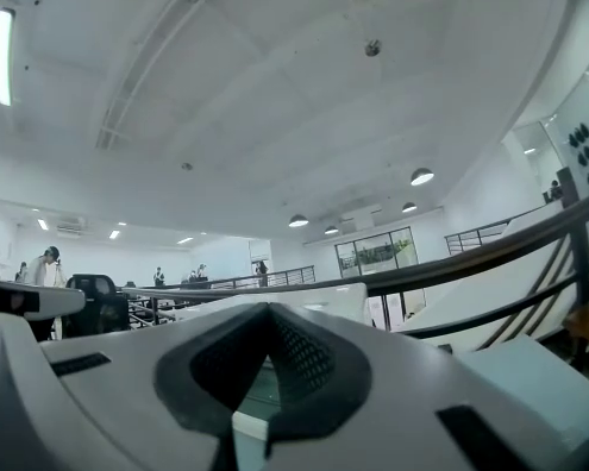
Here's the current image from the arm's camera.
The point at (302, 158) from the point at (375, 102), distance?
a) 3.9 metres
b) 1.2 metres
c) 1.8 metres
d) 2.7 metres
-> c) 1.8 metres
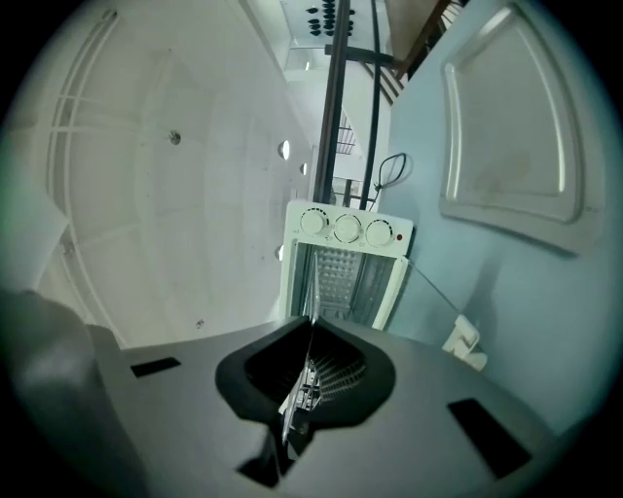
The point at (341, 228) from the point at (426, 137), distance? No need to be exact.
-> 0.3 metres.
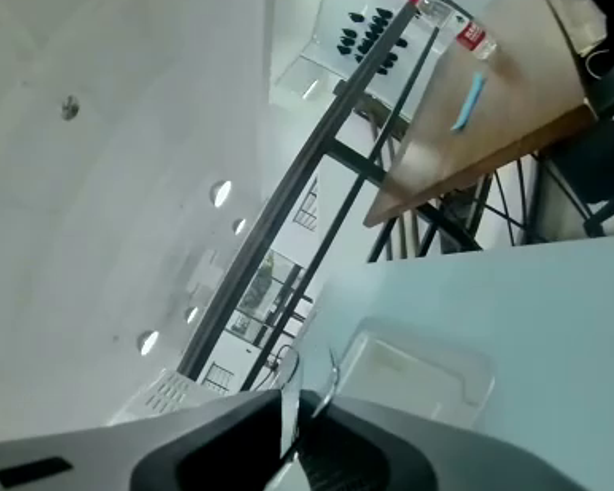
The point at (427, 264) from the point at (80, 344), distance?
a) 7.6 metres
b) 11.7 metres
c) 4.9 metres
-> c) 4.9 metres
